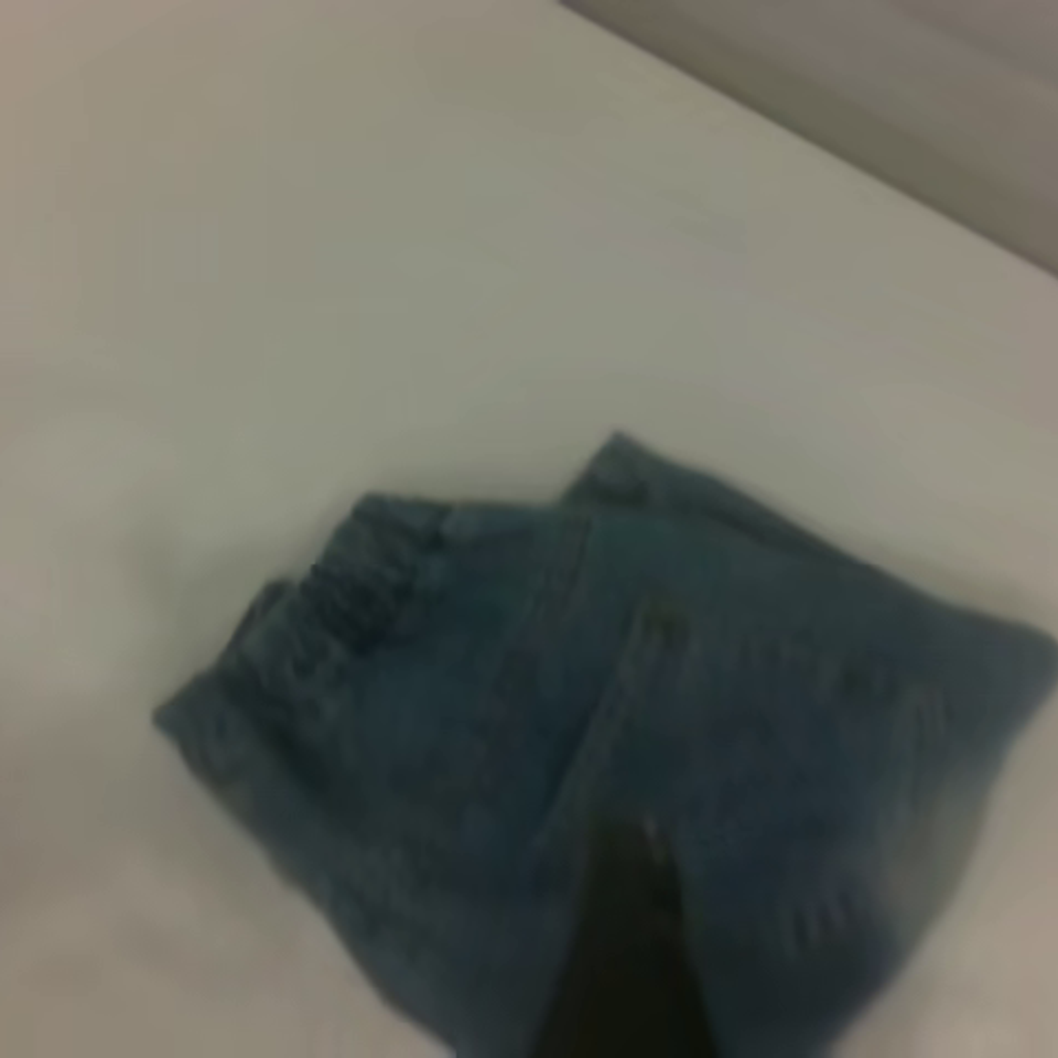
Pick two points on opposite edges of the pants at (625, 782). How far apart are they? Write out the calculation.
Physical span ≈ 29.3 cm
Opposite edges: (258, 596), (923, 933)
Apparent span = √((923 − 258)² + (933 − 596)²) = 746 px
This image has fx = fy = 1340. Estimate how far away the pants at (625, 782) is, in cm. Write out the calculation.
Distance from the camera = focal length × physical span ÷ apparent span = 1340 × 29.3 ÷ 746 = 52.6 cm
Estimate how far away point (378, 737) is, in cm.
52.5
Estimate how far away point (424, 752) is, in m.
0.519
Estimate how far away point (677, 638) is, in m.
0.529
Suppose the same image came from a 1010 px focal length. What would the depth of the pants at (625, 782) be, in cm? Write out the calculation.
Distance from the camera = focal length × physical span ÷ apparent span = 1010 × 29.3 ÷ 746 = 39.7 cm
